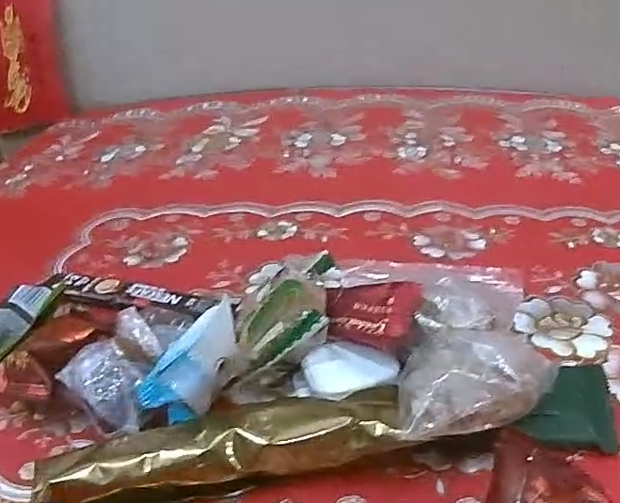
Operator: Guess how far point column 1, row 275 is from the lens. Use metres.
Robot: 0.404 metres
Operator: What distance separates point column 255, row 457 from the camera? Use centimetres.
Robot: 21.7 centimetres
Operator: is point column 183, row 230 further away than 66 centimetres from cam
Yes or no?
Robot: No
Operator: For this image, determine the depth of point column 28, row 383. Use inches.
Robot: 10.3 inches
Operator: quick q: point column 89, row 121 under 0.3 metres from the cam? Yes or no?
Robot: No
